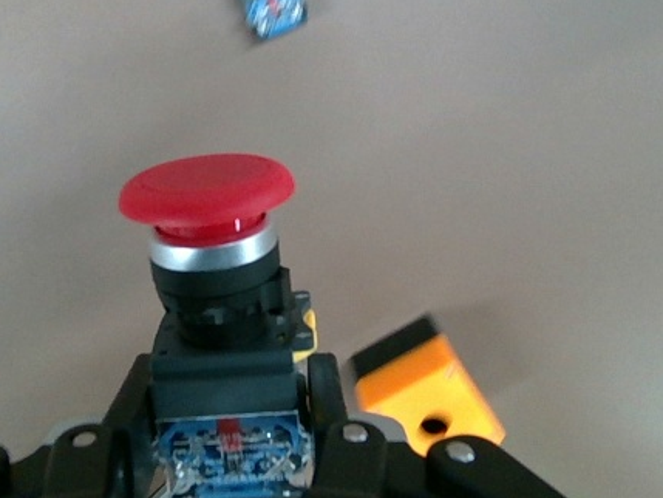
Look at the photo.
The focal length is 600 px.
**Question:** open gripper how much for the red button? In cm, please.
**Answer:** Around 4.0 centimeters across.

